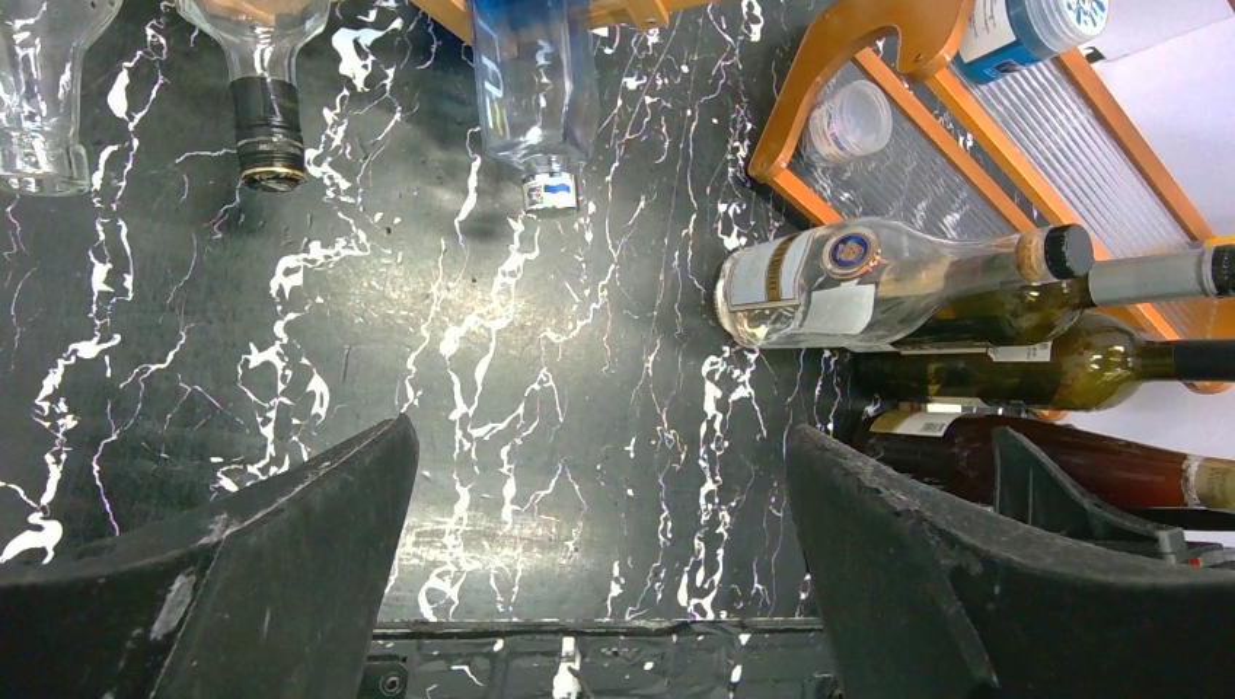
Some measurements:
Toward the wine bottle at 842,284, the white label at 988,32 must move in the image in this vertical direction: down.
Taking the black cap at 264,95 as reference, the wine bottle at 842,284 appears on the right side in the photo.
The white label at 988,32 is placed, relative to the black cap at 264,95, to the right in this shot.
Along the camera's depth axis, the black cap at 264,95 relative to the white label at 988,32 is closer.
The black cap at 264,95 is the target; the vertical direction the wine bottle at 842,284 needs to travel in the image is up.
